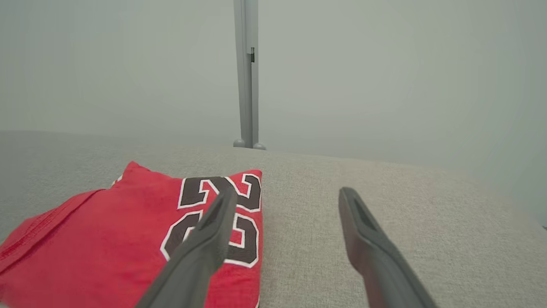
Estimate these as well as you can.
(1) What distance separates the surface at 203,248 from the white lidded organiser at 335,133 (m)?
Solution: No white lidded organiser in view, so I can't say.
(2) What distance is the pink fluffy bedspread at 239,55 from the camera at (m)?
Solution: This photo doesn't show any pink fluffy bedspread.
(3) Find the folded jersey and give the pixel.
Solution: 123,253
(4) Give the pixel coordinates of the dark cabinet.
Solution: This image doesn't seem to have a dark cabinet in it.
